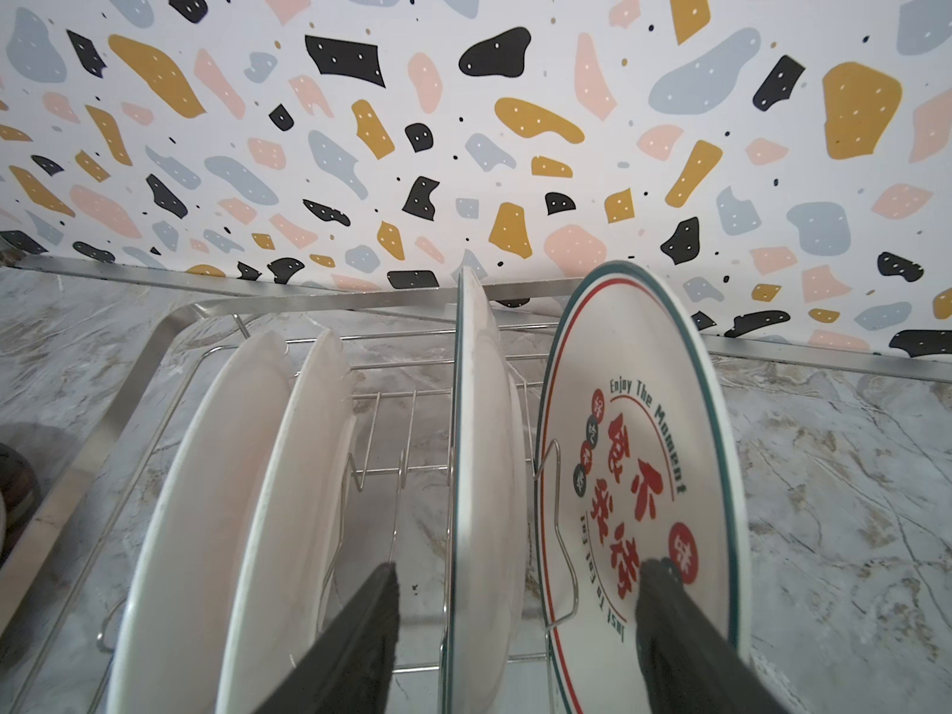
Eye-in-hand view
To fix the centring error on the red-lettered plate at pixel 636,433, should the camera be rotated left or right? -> Right
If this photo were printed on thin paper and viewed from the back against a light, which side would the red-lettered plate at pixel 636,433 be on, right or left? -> Left
